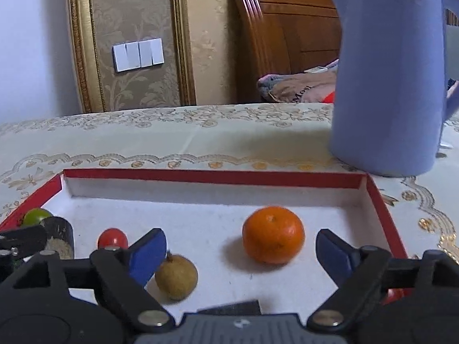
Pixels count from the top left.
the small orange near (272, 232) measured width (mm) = 45
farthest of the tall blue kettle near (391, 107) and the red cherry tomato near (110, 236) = tall blue kettle
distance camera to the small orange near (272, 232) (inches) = 7.8
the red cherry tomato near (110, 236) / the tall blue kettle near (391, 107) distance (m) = 0.304
